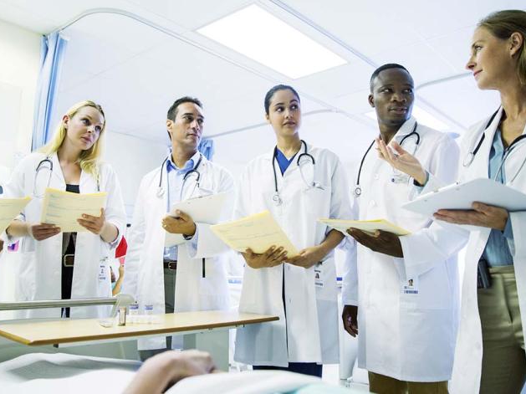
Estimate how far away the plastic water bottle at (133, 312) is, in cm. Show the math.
Endpoints: (134, 302), (132, 323)
Real size ≈ 7.7 cm
Size in the image = √((134 - 132)² + (323 - 302)²) = 21 px
Focal length ≈ 440 px
Depth = focal length · real size / size in the image = 440 · 7.7 / 21 = 161.3 cm
